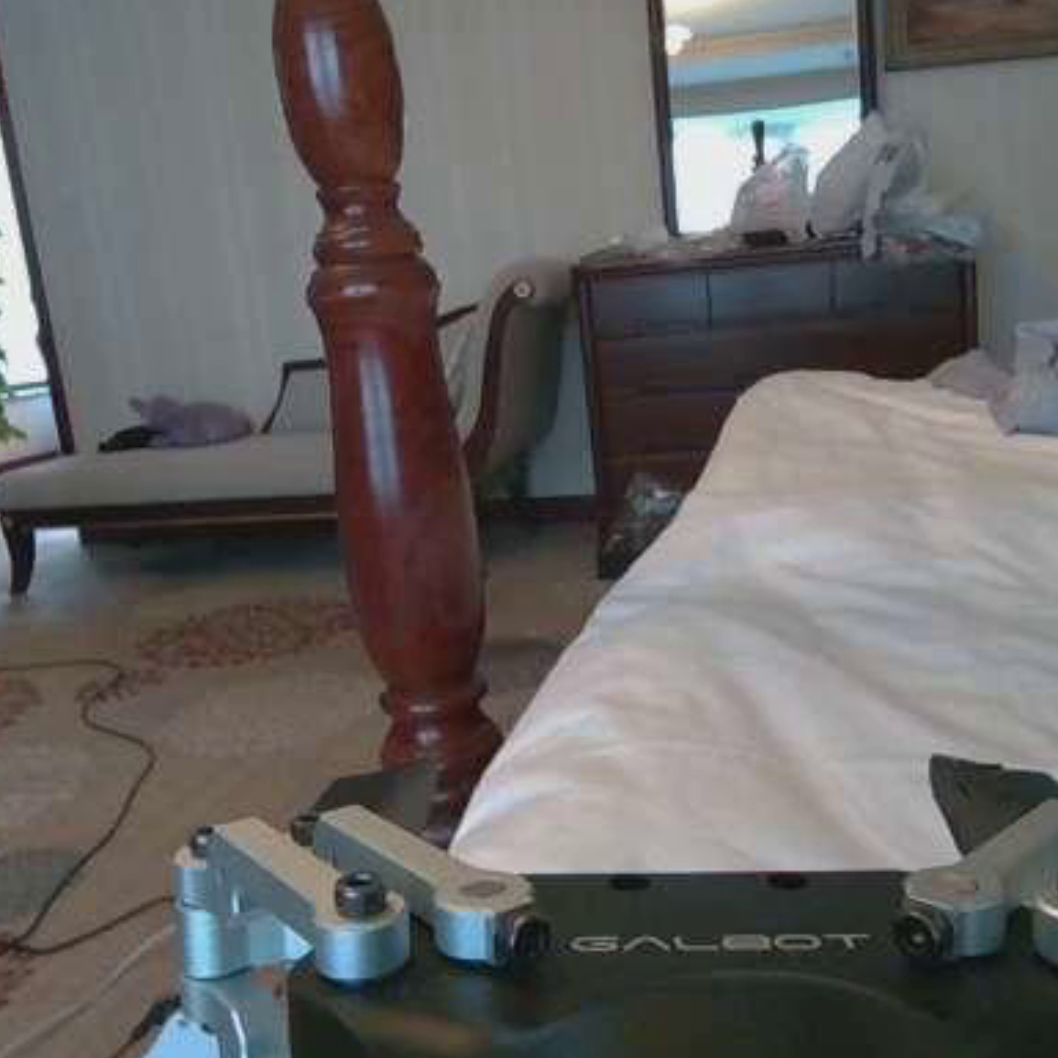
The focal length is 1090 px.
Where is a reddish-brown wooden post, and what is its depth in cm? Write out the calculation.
Position in the image: (408, 523)
Endpoints: (325, 349), (434, 333)
Apparent size = sqrt((434 - 325)**2 + (349 - 333)**2) = 110 px
Physical size ~ 7.3 cm
Distance from the camera = focal length * physical size / apparent size = 1090 * 7.3 / 110 = 72.3 cm
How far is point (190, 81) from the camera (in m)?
3.721
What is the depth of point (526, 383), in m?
3.278
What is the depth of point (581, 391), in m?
3.706
